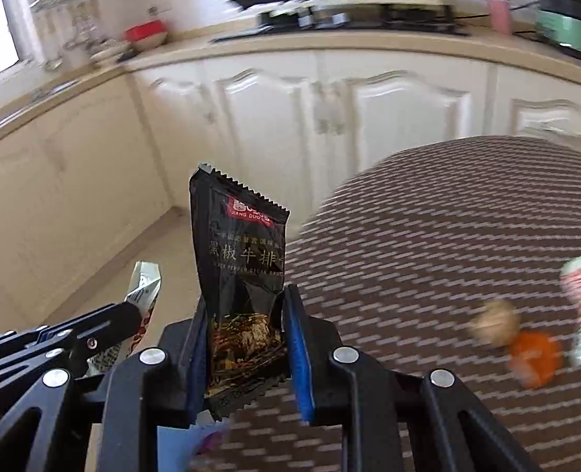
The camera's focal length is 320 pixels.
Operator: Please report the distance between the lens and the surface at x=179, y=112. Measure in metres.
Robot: About 1.039 metres.
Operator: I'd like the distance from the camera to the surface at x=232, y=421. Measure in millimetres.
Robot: I'd say 147 millimetres.
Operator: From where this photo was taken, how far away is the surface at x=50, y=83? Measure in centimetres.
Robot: Looks like 114.3 centimetres.
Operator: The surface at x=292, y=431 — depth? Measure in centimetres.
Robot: Somewhere near 13.7 centimetres.
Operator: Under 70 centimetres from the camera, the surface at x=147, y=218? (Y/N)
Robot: N
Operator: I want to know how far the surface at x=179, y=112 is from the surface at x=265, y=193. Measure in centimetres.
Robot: Straight line: 42.7 centimetres.
